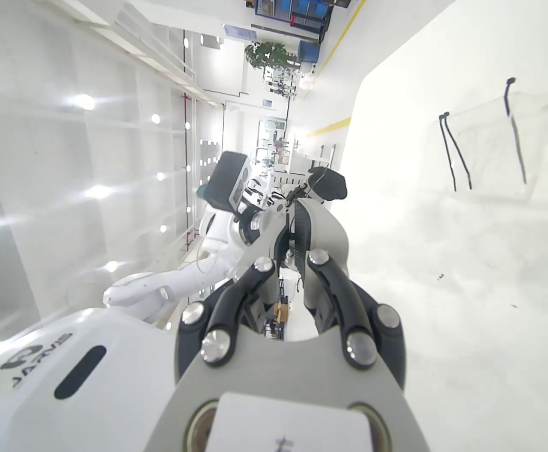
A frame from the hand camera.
(1) Distance of the surface at (123, 171) relative to the surface at (138, 266)? Tell me briefly.
Solution: Roughly 8.0 feet in a straight line.
(2) Distance of the surface at (479, 262) relative to the surface at (215, 186)? Tell me briefly.
Solution: Roughly 1.0 feet in a straight line.
(3) Distance of the surface at (128, 67) relative to the surface at (109, 58)? Tell me briefly.
Solution: Roughly 1.5 feet in a straight line.
(4) Say which is nearer to the lens: the surface at (215, 186) or the surface at (138, 266). Answer in a sentence.
Solution: The surface at (215, 186) sits closer.
(5) What's the range from the camera to the surface at (479, 262)? Tell me briefly.
Solution: Roughly 0.7 feet.
